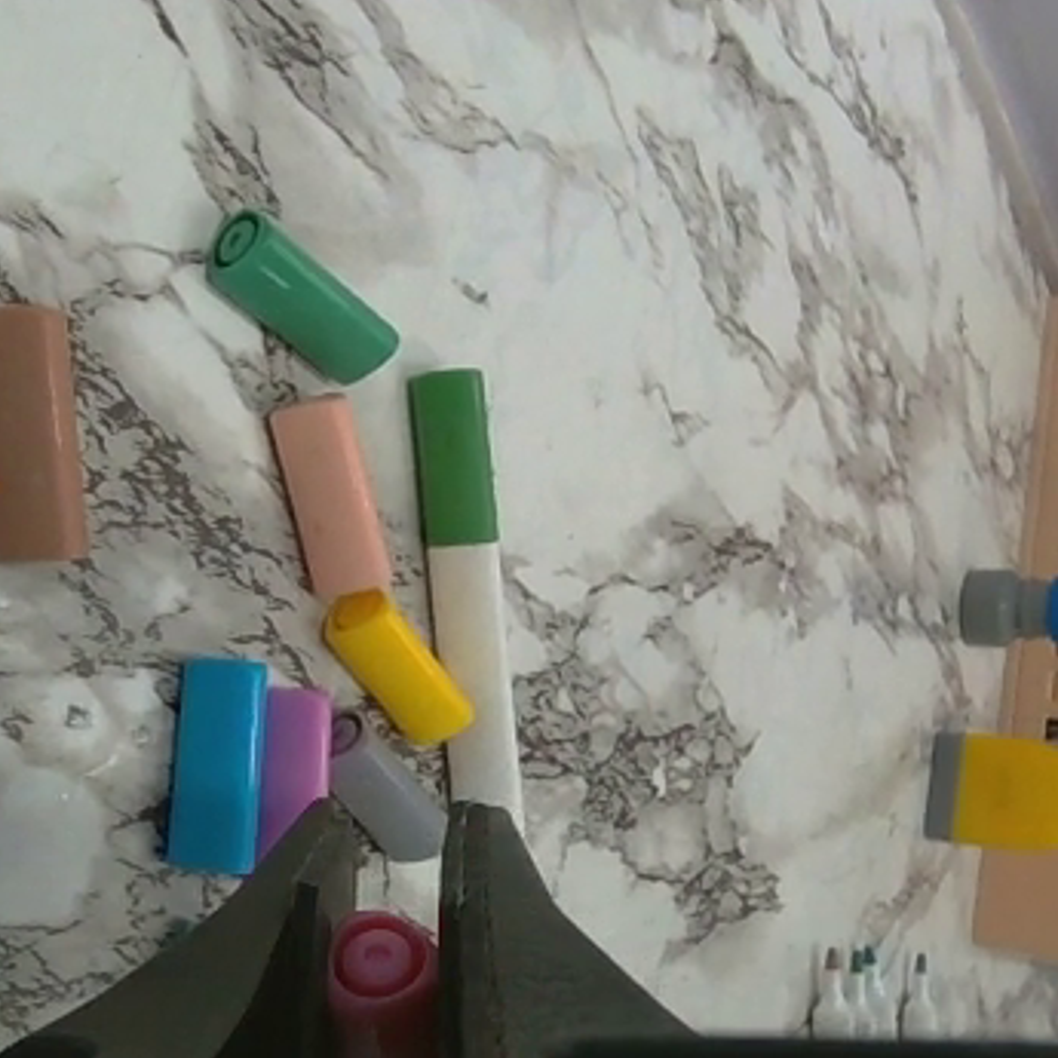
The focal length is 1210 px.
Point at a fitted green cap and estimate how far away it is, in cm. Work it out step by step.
Pixel: (446, 397)
Edges: (444, 373), (463, 544)
Size in the image = sqrt((463 - 444)**2 + (544 - 373)**2) = 172 px
Actual size ~ 2.9 cm
Depth = focal length * actual size / size in the image = 1210 * 2.9 / 172 = 20.4 cm
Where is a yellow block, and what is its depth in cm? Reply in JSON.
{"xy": [366, 633], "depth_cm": 19.3}
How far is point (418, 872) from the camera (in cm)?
22.0
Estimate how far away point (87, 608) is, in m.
0.16
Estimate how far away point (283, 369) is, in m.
0.19
